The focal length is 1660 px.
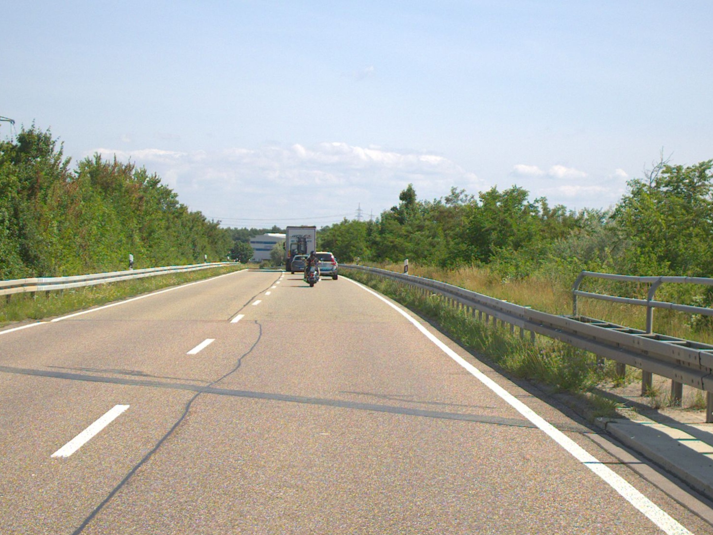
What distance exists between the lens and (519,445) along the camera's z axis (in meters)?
13.3

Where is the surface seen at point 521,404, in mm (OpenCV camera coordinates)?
(1686, 1392, 17038)

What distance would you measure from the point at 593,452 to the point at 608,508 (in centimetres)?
286

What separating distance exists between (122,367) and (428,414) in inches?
271

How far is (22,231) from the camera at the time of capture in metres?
56.0

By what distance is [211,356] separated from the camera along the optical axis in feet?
79.1

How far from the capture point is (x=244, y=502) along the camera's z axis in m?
10.1

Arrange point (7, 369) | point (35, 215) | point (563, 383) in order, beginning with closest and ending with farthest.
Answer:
point (563, 383) < point (7, 369) < point (35, 215)

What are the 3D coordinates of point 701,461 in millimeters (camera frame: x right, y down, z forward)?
(2436, 1365, 11771)

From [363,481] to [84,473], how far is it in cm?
191

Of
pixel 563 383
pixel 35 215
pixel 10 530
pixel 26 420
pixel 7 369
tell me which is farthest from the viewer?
pixel 35 215

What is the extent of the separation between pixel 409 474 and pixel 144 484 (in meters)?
1.82

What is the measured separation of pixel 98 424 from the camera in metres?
14.5

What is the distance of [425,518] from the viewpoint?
9.61m

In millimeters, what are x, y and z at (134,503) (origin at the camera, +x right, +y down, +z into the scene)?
(-1337, 1412, 10038)

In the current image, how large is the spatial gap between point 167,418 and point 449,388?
186 inches

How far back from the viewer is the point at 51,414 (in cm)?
1545

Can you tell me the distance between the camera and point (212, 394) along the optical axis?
1764 cm

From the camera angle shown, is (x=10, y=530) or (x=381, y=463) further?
(x=381, y=463)

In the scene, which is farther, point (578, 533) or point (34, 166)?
point (34, 166)

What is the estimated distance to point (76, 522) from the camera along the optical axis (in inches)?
366

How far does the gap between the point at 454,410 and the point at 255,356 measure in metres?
8.45

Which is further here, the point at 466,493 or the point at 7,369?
the point at 7,369
